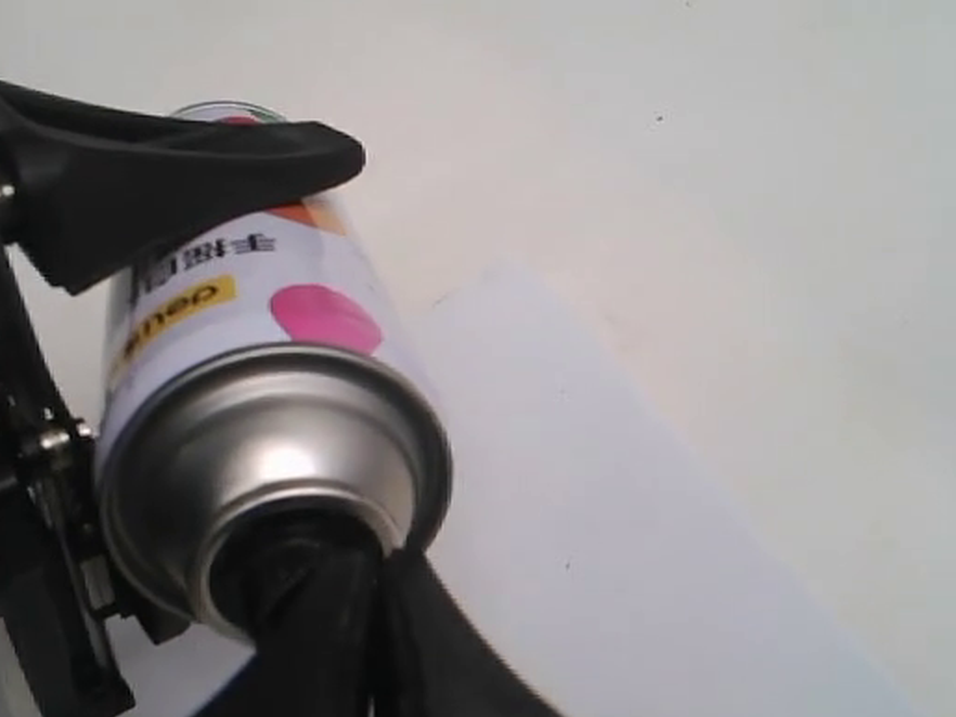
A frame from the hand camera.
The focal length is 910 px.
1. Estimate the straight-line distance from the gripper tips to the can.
0.04 m.
